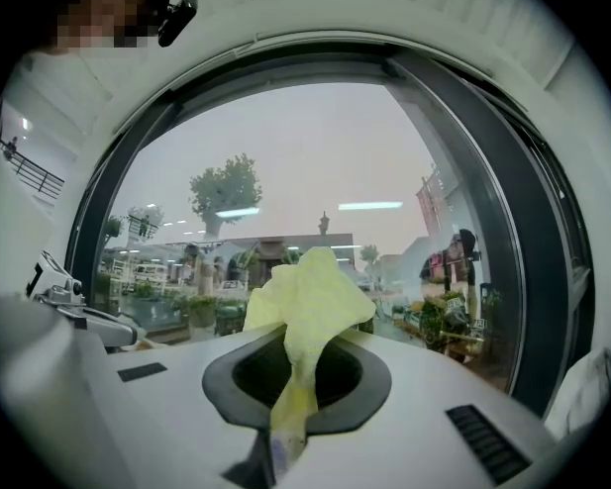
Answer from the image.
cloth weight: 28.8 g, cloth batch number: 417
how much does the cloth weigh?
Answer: the cloth weighs 28.8 g.
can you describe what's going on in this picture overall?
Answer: it's a fisheye view over a white surface, with a piece of yellow cloth standing up in front of a dark ring-shaped part. behind it is a big dark-framed window with a pale sky, a tree and some plants in view. ceiling lights are reflected in the glass.
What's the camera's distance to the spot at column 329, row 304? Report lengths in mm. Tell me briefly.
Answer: Approximately 76 mm.
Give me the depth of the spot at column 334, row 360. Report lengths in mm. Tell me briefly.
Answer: About 69 mm.
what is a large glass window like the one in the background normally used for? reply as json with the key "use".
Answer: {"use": "letting in daylight and giving a view outside"}
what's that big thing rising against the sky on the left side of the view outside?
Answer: it's a leafy green tree.
